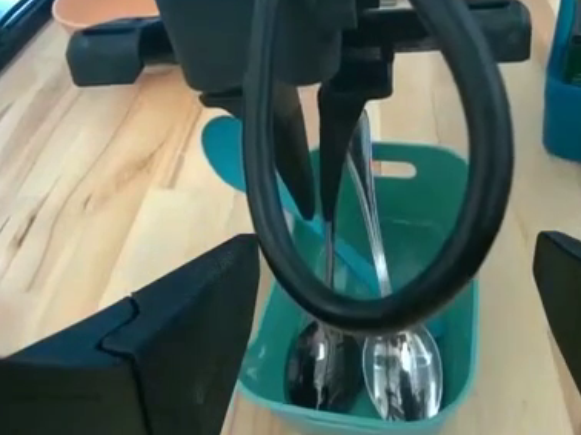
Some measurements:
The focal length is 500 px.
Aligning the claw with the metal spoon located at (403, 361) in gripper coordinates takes 1 cm right and 11 cm down.
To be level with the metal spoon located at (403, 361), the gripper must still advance 9 cm.
